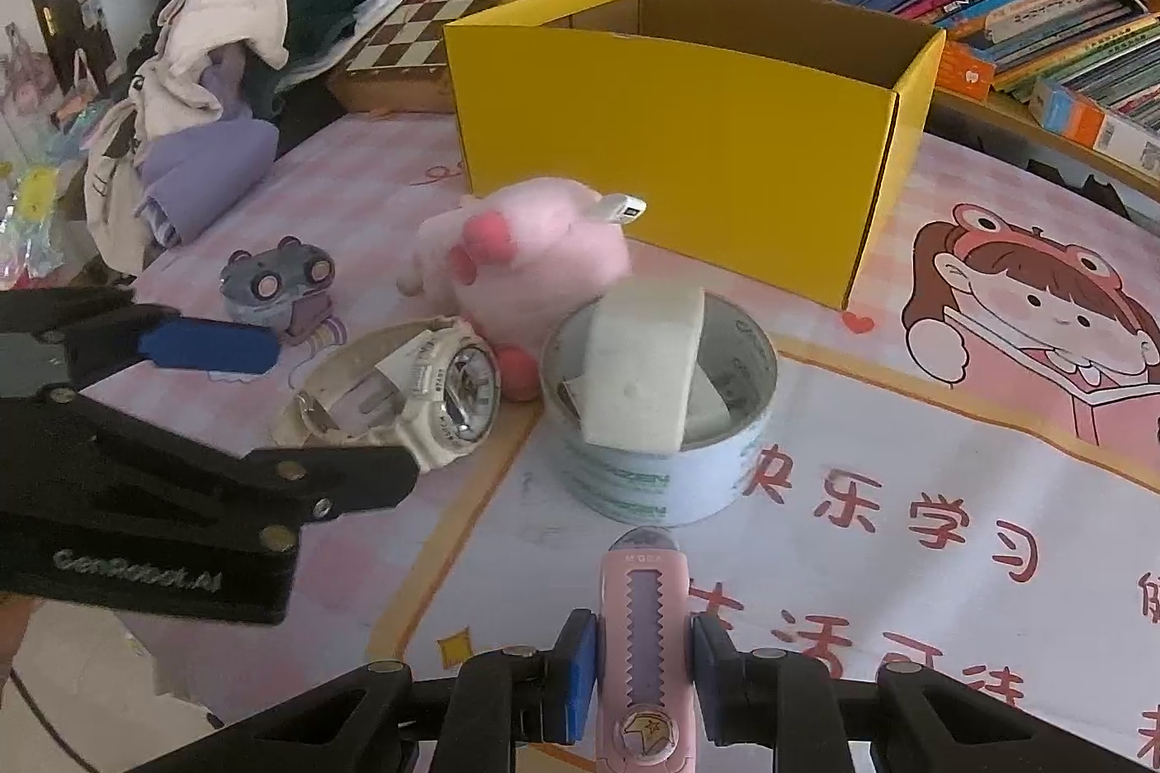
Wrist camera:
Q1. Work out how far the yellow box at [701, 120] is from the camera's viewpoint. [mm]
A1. Around 241 mm

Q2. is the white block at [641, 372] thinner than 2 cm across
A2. No

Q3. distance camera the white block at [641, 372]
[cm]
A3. Around 16.6 cm

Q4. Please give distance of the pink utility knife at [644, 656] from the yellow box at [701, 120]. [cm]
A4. Around 22.7 cm

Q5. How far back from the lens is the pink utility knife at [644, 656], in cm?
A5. Around 13.9 cm

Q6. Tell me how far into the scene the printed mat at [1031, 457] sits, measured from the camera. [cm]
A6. Around 23.9 cm

